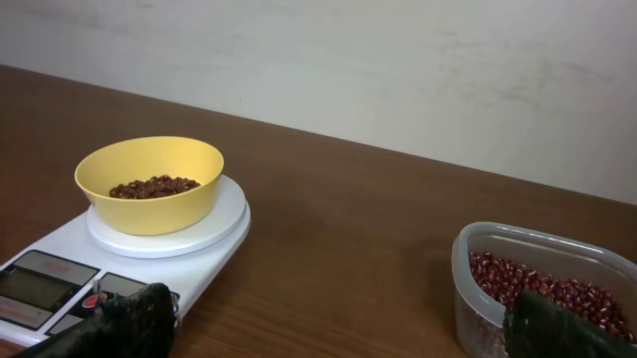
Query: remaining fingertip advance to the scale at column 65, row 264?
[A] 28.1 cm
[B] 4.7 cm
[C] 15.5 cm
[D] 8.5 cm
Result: C
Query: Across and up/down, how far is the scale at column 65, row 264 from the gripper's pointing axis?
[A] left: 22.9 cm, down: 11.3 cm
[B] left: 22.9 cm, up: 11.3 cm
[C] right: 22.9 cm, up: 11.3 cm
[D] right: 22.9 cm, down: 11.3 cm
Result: A
